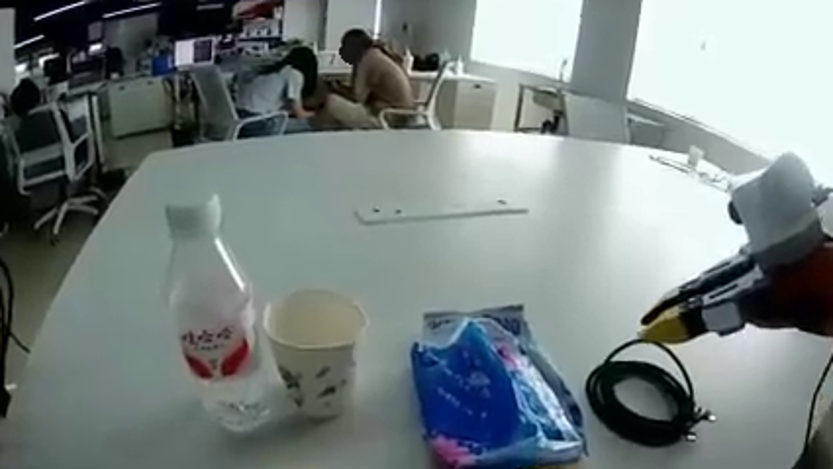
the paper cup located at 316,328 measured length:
94 mm
